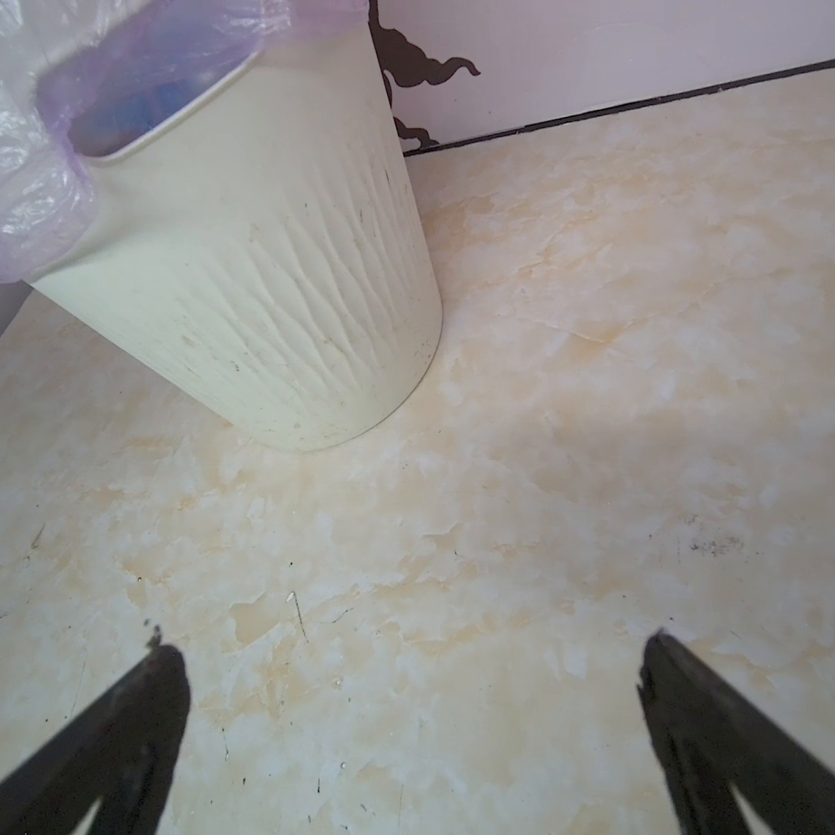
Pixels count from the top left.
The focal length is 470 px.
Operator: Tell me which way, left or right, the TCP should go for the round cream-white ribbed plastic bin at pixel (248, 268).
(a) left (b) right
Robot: a
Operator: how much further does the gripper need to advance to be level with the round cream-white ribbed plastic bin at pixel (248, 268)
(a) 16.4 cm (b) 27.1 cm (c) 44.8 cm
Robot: a
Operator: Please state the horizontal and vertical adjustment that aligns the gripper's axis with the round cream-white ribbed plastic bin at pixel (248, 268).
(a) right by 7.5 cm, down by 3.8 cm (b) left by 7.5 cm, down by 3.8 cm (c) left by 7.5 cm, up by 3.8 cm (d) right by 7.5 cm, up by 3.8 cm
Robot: c
